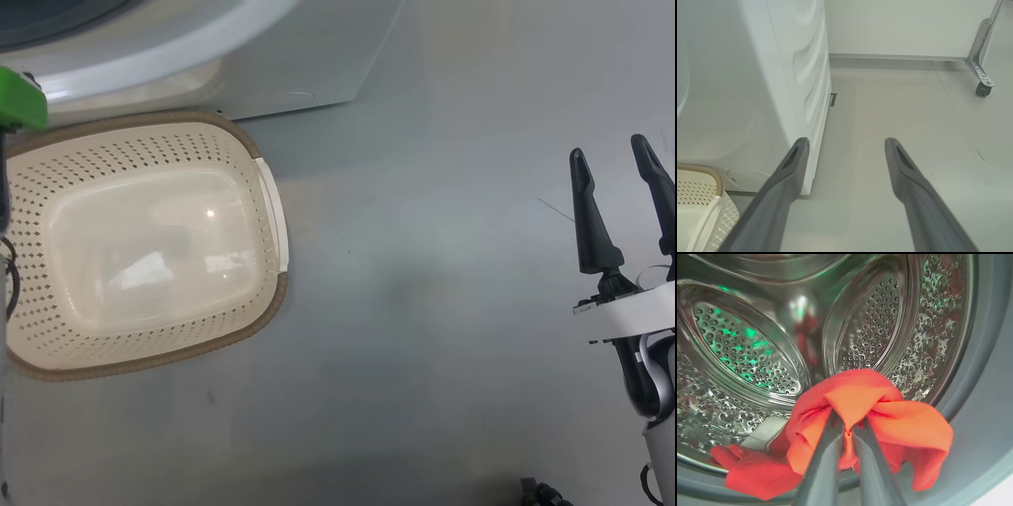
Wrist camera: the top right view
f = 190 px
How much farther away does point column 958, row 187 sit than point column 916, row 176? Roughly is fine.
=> ~37 cm
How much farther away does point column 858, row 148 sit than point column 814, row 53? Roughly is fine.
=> ~13 cm
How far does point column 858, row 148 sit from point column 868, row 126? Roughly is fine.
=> ~9 cm
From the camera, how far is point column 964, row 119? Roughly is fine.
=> ~62 cm
